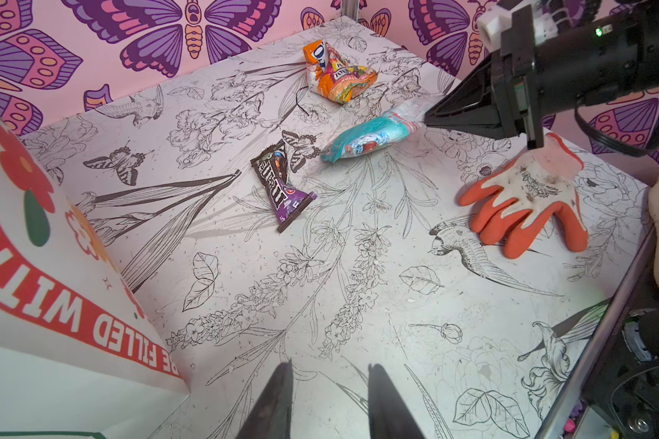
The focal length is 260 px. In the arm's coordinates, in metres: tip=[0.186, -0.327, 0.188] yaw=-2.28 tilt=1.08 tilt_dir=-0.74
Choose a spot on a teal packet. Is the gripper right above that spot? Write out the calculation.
Teal packet: at (369, 136)
Where the gripper would land: (322, 408)
Gap right in the picture ~ 0.052 m
Gap up in the picture ~ 0.256 m
Picture right, in the arm's axes = (cos(yaw), sin(yaw)) = (cos(-2.28), sin(-2.28)) = (-0.651, -0.759)
Picture up, in the arm's axes = (-sin(yaw), cos(yaw)) = (0.759, -0.651)
Move = gap right * picture right + gap up * picture up = 0.052 * (-0.651, -0.759) + 0.256 * (0.759, -0.651) = (0.160, -0.206) m
Target = tip + move = (0.186, -0.327) + (0.160, -0.206) = (0.346, -0.533) m
Length of the move = sqrt(0.160**2 + (-0.206)**2) = 0.261 m
Lined up (within 0.02 m)? 0.261 >= 0.02, so no
